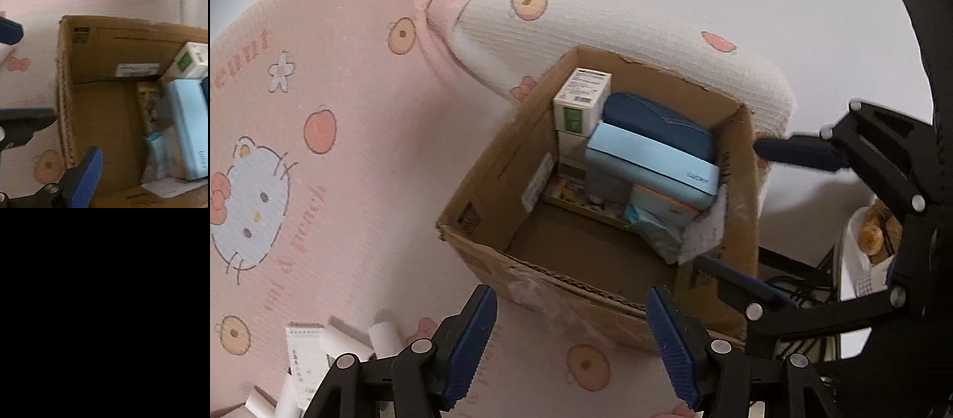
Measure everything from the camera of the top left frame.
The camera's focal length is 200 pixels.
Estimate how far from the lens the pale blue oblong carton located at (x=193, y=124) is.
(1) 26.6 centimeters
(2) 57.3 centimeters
1

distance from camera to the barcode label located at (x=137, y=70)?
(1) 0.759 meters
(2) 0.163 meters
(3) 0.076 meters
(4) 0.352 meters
4

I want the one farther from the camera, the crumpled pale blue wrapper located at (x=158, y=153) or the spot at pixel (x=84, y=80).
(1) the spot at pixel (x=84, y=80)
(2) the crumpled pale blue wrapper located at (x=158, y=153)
1

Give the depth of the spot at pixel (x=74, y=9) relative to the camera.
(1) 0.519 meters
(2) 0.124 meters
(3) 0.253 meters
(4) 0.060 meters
1

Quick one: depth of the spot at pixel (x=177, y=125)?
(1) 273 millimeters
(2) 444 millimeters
1

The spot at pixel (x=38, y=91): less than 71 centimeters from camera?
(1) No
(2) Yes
2

